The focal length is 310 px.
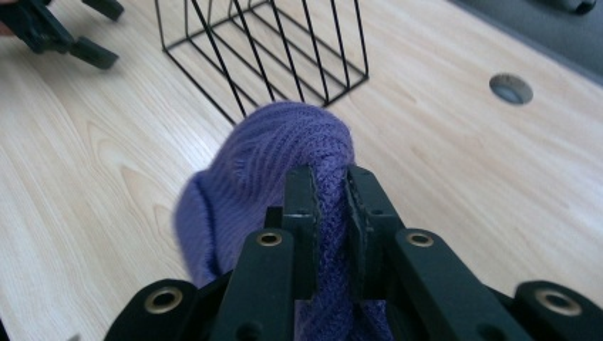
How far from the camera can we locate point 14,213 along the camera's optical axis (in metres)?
0.27

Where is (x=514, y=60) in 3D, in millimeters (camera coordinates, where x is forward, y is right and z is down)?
(381, 265, -137)

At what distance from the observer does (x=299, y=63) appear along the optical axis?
0.37 meters

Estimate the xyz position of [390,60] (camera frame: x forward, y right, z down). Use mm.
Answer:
(374, 108, -133)

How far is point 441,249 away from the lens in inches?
2.58

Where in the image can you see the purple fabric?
[278,142]

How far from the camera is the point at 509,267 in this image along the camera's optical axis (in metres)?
0.26

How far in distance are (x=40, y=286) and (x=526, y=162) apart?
0.45 metres

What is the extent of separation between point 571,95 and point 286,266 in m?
0.44

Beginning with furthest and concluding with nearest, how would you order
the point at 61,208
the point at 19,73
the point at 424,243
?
the point at 19,73
the point at 61,208
the point at 424,243

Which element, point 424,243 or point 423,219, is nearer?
point 424,243

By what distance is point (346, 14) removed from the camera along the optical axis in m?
0.41

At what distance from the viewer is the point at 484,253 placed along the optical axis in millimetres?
264

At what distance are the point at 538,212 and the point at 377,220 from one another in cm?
29.1

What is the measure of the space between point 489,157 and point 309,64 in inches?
8.64

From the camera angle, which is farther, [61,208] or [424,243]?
[61,208]

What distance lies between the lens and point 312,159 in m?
0.11

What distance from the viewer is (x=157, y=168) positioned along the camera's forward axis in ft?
0.96
